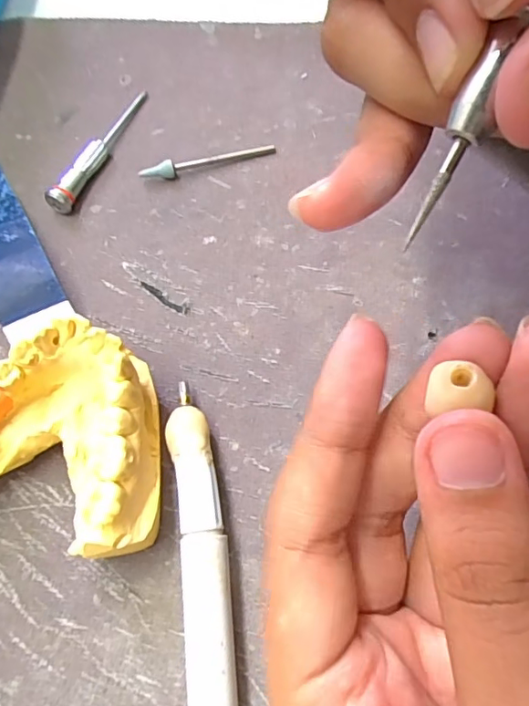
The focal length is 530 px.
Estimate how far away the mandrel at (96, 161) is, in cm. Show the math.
Opposite edges: (147, 94), (49, 206)
Actual span ~ 5.4 cm
Apparent span = sqrt((147 - 49)**2 + (206 - 94)**2) = 149 px
Depth = focal length * actual span / apparent span = 530 * 5.4 / 149 = 19.2 cm
